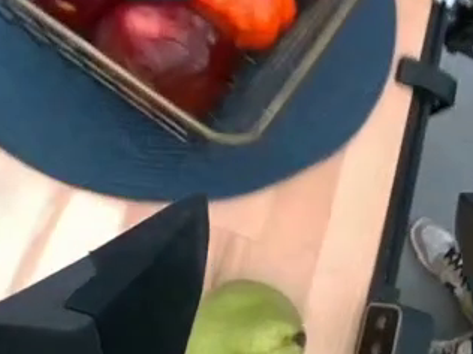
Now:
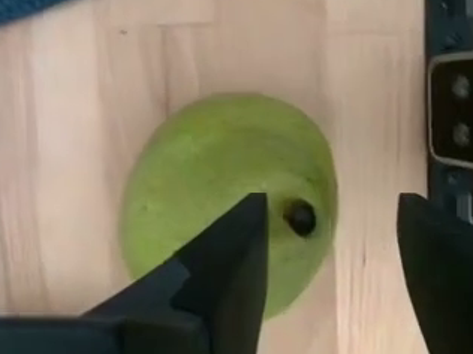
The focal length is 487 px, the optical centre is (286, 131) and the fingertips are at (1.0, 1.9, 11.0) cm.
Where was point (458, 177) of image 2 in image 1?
out of view
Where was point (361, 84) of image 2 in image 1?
[328, 303]
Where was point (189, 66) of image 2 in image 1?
[236, 258]
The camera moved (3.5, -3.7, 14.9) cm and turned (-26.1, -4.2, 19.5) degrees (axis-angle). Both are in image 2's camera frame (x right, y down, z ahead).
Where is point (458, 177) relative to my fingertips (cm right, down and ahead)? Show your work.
In image 1: out of view, so can't triangulate
Depth ≈ 20.1 cm
Right of the camera = (x - centre x) * depth / focal length = (458 - 286) * 20.1 / 487 = 7.1 cm
Down from the camera = (y - centre y) * depth / focal length = (177 - 131) * 20.1 / 487 = 1.9 cm
Offset = (right, down, depth) - fingertips = (7.1, 1.9, 20.1) - (1.0, 1.9, 11.0) = (6.1, 0.0, 9.1) cm
Between the fingers? no
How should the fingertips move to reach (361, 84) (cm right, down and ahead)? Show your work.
In image 1: (328, 303)
Lens distortion: small, but there's too little parallax to triangulate reliably
Depth ≈ 20.2 cm
Right of the camera = (x - centre x) * depth / focal length = (361 - 286) * 20.2 / 487 = 3.1 cm
Down from the camera = (y - centre y) * depth / focal length = (84 - 131) * 20.2 / 487 = -1.9 cm
Offset = (right, down, depth) - fingertips = (3.1, -1.9, 20.2) - (1.0, 1.9, 11.0) = (2.1, -3.8, 9.2) cm
Between the fingers? no
